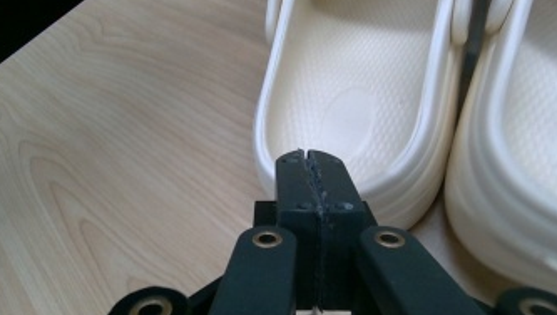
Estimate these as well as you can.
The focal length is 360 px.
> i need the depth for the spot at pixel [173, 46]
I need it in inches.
12.0
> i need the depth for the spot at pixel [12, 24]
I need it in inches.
15.9
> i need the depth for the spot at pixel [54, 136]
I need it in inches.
11.0
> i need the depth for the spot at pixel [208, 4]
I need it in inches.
13.0
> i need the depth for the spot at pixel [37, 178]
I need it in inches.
10.2
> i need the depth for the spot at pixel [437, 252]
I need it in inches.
6.2
